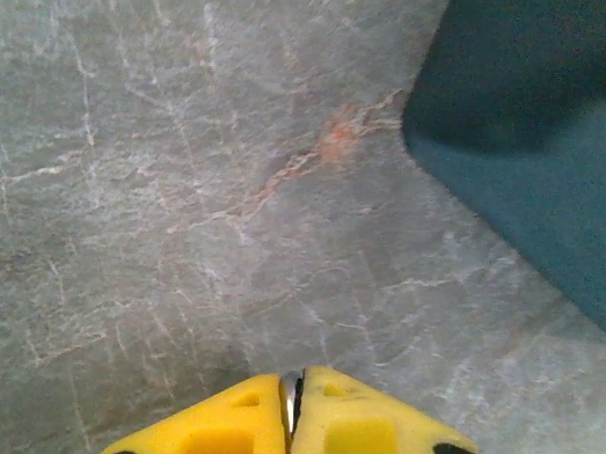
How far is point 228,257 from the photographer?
4.15 inches

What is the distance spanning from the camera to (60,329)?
85 mm

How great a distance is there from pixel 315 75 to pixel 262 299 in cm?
6.1

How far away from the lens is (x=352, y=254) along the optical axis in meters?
0.13

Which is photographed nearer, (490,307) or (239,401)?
(239,401)

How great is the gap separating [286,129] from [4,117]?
2.43 inches

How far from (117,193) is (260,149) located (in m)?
0.04

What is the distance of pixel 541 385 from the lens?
0.563 ft

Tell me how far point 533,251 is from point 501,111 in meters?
0.07

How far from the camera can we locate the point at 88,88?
0.298 feet

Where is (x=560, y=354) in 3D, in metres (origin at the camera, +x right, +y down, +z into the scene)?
(0.101, 0.050, 0.180)

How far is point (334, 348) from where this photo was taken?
120 mm

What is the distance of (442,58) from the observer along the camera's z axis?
136mm

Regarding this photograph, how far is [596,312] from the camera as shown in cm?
18.2

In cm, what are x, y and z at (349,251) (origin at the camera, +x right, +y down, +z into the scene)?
(1.3, 0.7, 12.5)

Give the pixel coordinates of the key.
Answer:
[292, 396]

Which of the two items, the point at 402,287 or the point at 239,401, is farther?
the point at 402,287

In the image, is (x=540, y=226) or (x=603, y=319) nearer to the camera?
(x=540, y=226)
